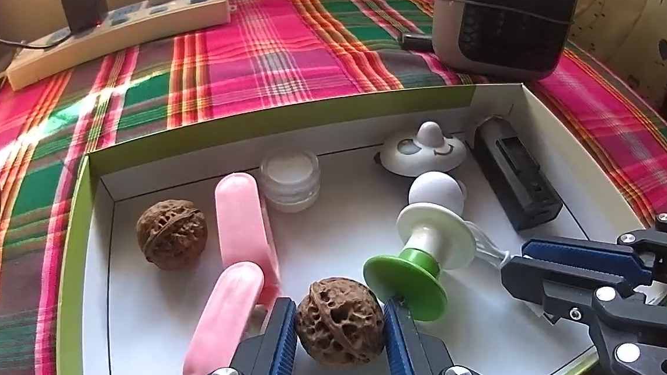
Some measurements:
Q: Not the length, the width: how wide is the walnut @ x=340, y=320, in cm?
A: 2.7 cm.
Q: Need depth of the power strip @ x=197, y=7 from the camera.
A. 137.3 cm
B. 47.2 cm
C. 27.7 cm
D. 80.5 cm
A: C. 27.7 cm
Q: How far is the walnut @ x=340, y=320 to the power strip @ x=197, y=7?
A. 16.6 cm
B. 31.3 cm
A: B. 31.3 cm
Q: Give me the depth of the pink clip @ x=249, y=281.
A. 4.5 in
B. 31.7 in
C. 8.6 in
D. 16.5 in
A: A. 4.5 in
